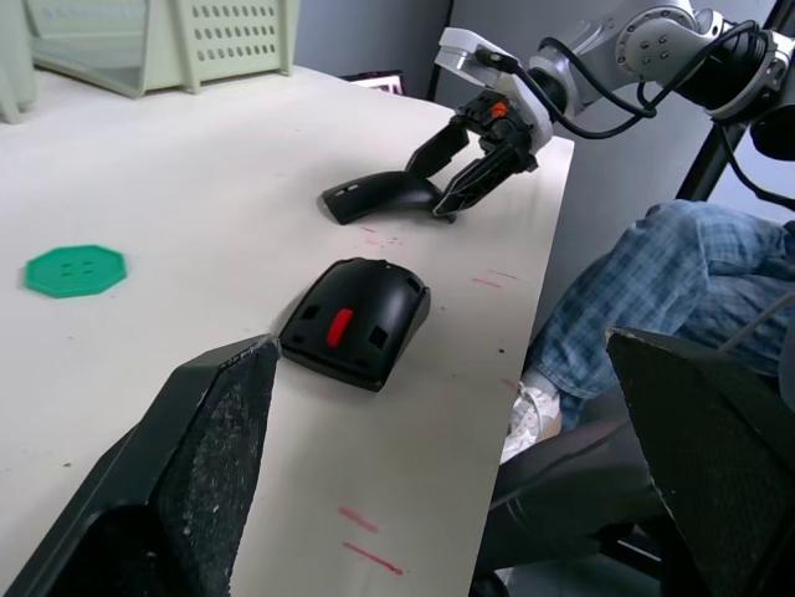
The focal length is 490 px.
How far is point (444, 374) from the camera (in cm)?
25.1
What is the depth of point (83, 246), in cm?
27.6
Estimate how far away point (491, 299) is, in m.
0.319
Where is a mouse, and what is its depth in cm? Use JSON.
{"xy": [354, 322], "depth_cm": 23.2}
